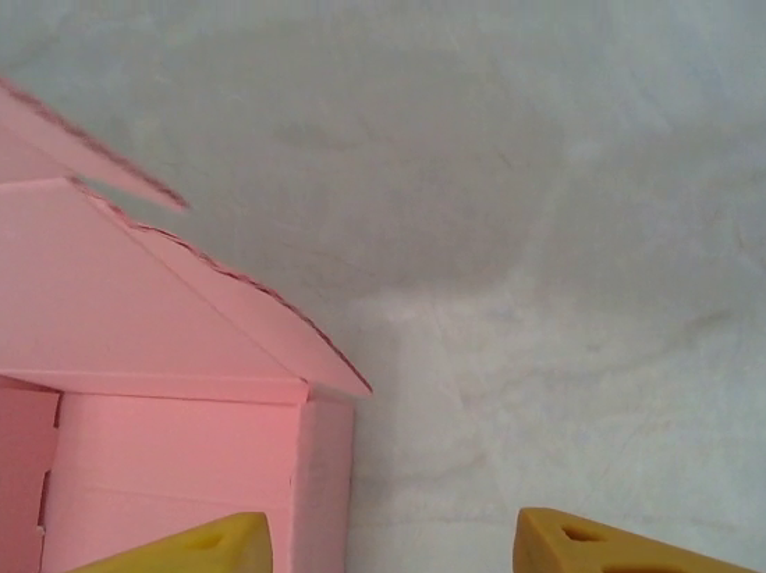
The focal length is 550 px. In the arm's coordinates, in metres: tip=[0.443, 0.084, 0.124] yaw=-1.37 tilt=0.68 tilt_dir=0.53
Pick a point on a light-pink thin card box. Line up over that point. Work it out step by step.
Light-pink thin card box: at (213, 430)
Going straight down, the gripper lands at: (468, 484)
Gap right in the picture ≈ -0.107 m
Gap up in the picture ≈ 0.021 m
Picture right, in the arm's axes = (cos(yaw), sin(yaw)) = (cos(-1.37), sin(-1.37)) = (0.199, -0.980)
Picture up, in the arm's axes = (-sin(yaw), cos(yaw)) = (0.980, 0.199)
Move = gap right · picture right + gap up · picture up = -0.107 · (0.199, -0.980) + 0.021 · (0.980, 0.199) = (-0.001, 0.109) m
Target = tip + move = (0.443, 0.084) + (-0.001, 0.109) = (0.442, 0.193) m
Distance to move = √((-0.001)² + 0.109²) = 0.109 m
Lined up before moving (within 0.02 m)? 0.109 ≥ 0.02, so no
